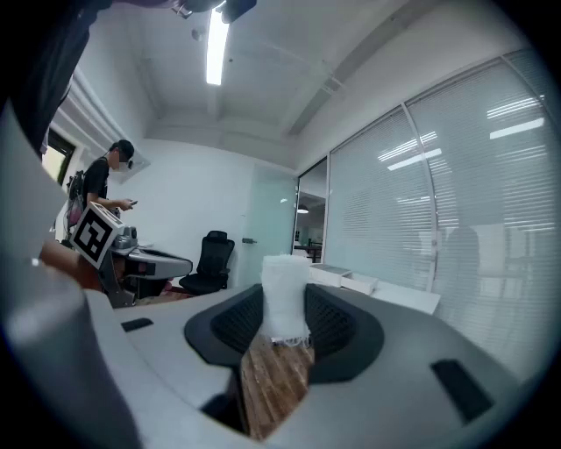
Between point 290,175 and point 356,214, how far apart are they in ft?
5.398

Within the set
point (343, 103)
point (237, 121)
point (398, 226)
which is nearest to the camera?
point (398, 226)

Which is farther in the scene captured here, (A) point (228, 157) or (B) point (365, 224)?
(A) point (228, 157)

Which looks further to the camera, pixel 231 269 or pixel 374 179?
pixel 231 269

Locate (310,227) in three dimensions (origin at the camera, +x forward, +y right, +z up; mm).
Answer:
(2791, 593, -142)

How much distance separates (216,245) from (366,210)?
1.969 metres

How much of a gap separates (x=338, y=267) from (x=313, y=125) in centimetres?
245.7

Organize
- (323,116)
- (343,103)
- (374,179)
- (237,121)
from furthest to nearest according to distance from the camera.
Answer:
(237,121)
(323,116)
(343,103)
(374,179)

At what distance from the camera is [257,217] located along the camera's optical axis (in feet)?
7.256

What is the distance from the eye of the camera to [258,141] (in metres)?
2.403

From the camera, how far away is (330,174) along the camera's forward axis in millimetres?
1619

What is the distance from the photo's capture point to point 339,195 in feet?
4.692

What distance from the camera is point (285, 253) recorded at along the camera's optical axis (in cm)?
234.7

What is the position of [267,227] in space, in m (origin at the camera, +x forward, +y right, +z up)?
(2.262, -0.262, -0.114)

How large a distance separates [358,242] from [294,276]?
1224mm

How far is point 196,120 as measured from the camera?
198.3 centimetres

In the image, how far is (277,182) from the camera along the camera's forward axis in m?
2.383

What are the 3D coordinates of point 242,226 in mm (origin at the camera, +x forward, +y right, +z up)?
(2126, -670, -95)

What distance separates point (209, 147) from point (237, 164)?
2.039 feet

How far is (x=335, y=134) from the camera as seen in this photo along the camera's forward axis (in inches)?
61.76

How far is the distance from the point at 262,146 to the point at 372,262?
8.560 ft

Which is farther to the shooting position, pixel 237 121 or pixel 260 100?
pixel 237 121

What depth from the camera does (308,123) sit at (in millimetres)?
2365
